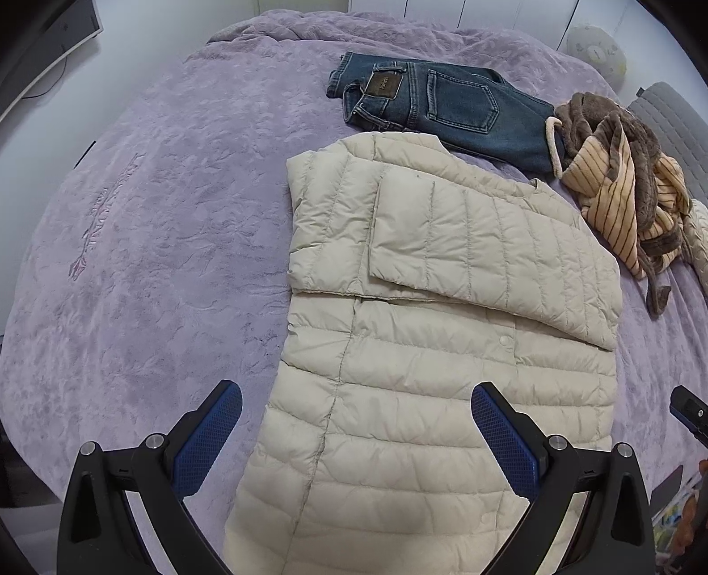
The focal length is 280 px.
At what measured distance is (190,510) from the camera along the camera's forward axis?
16.2 centimetres

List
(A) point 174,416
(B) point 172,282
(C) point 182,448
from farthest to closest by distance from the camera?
1. (B) point 172,282
2. (A) point 174,416
3. (C) point 182,448

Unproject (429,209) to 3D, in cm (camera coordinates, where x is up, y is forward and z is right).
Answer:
(7.7, 25.8, 7.4)

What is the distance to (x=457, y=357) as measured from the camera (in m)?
0.225

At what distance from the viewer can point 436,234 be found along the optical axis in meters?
0.252

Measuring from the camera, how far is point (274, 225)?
29.6cm

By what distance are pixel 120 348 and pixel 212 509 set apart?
200 mm

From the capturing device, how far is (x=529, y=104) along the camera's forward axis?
359 mm

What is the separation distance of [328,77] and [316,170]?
0.363m

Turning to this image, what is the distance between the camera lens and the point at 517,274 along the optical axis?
242 millimetres

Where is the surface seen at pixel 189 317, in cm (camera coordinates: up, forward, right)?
(-2.9, 24.7, -17.0)

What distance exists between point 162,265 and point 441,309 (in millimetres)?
308

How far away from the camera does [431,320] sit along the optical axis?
0.239m

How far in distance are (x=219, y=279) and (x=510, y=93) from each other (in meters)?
0.572

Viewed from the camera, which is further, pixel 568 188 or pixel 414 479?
pixel 568 188

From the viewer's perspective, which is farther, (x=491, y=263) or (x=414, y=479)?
(x=491, y=263)

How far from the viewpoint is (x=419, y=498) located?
0.171 m

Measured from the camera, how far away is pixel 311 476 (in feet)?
0.590

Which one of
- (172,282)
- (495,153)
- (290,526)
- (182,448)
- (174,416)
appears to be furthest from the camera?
(495,153)

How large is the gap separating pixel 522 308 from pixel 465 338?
7.0 centimetres

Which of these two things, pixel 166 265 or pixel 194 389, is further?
pixel 166 265

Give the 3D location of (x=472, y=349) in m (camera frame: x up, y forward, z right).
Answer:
(-0.055, 0.230, 0.108)

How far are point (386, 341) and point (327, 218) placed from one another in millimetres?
129
